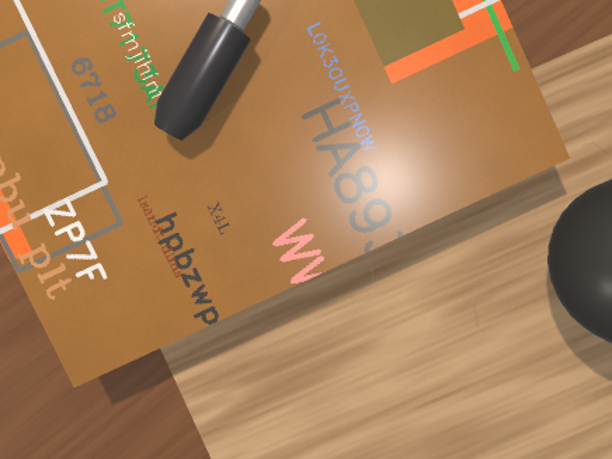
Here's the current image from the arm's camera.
In this image, the depth of the spot at pixel <114, 296> is roughly 20 cm.
The depth of the book at <295, 136> is 19 cm.
Seen from the camera, the plug at <207, 65> lies at a depth of 18 cm.
Given the spot at pixel <407, 306> and the spot at pixel <597, 233>, the farther one from the lens is the spot at pixel <407, 306>.
Taking depth into account, the spot at pixel <114, 296> and the plug at <207, 65> are 8 cm apart.
Seen from the camera, the spot at pixel <355, 118> lies at a depth of 19 cm.
The spot at pixel <378, 219> sits 20 cm from the camera.
